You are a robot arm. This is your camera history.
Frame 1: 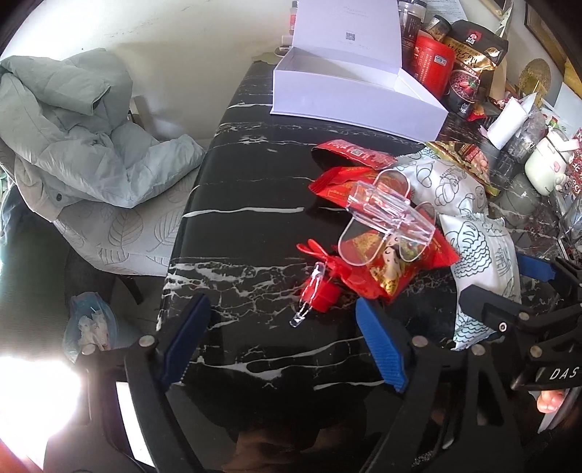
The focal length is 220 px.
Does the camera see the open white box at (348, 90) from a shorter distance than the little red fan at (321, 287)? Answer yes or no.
no
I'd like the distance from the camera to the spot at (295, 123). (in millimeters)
241
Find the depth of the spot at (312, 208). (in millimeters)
169
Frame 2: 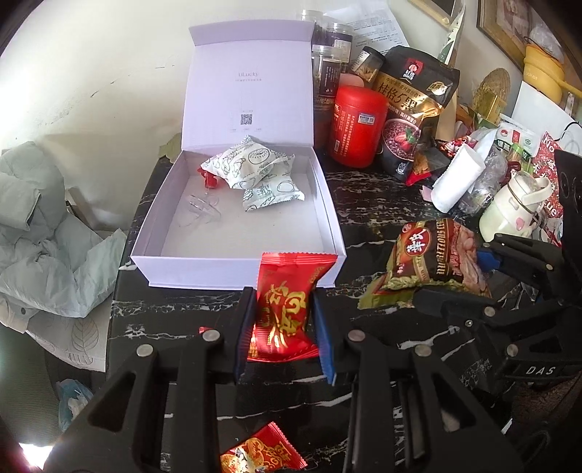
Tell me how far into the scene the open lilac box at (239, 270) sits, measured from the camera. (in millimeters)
214
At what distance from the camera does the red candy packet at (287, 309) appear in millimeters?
107
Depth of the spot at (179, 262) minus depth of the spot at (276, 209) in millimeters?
-127
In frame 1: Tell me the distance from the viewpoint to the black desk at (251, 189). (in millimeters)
178
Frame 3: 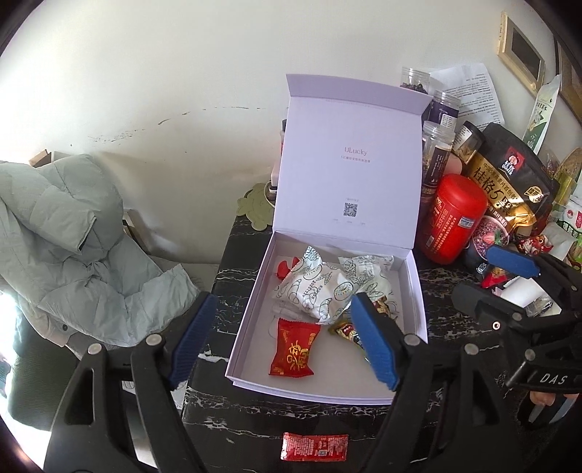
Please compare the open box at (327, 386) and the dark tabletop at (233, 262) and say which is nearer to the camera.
open box
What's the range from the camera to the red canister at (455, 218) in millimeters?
287
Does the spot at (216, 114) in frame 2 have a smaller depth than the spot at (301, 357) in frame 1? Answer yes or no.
no
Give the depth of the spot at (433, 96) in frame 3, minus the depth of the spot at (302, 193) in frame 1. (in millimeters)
117
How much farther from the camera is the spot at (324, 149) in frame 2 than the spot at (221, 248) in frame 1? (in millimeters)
290
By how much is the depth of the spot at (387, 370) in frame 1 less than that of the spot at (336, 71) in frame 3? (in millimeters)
277
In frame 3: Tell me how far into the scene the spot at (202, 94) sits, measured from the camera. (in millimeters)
396
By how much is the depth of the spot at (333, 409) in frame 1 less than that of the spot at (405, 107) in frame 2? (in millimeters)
244
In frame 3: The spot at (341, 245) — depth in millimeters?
336
